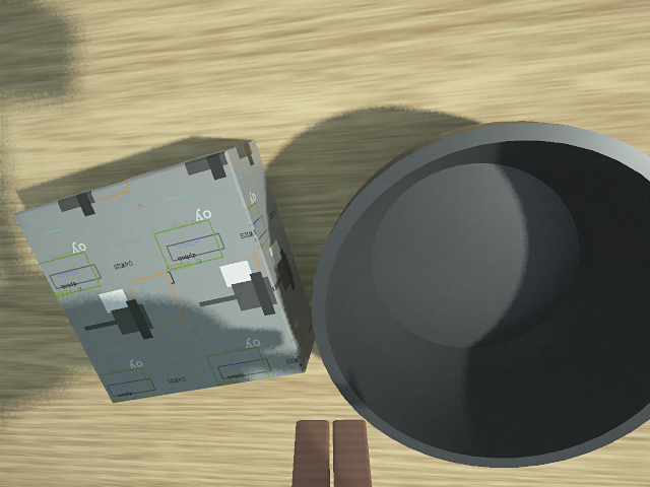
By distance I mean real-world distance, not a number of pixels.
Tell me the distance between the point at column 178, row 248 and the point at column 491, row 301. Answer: 12.9 centimeters.
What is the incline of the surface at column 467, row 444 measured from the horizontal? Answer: 89 degrees.
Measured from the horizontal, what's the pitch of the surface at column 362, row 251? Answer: 57 degrees.
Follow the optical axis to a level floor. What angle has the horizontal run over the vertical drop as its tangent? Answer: 21 degrees.
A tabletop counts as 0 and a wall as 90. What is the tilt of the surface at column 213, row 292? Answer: 0 degrees.
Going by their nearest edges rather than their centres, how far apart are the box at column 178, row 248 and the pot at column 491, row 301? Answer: 1.5 centimeters.
